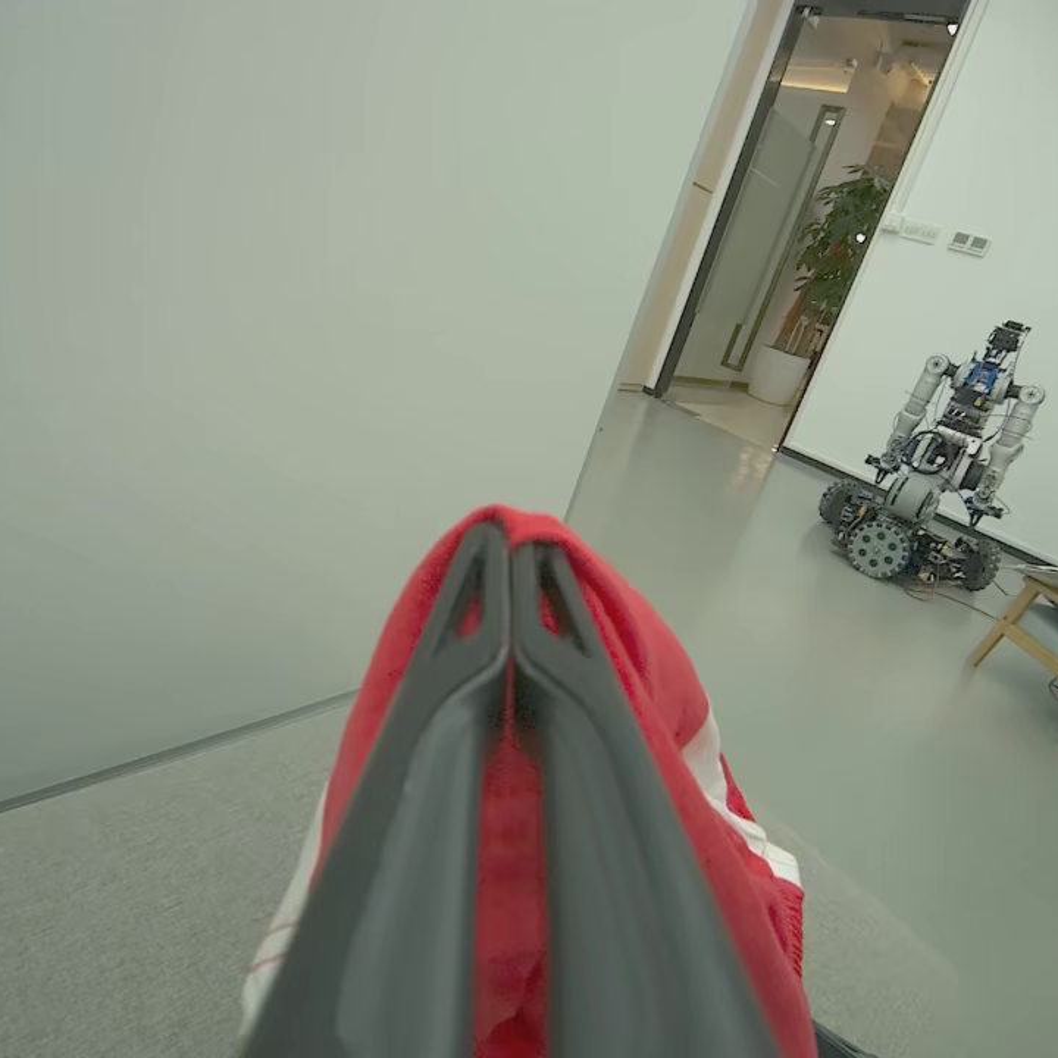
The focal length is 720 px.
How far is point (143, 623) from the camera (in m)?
0.78
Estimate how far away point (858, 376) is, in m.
3.76
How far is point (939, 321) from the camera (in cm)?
346.3
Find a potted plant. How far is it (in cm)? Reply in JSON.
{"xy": [836, 237], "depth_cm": 398.7}
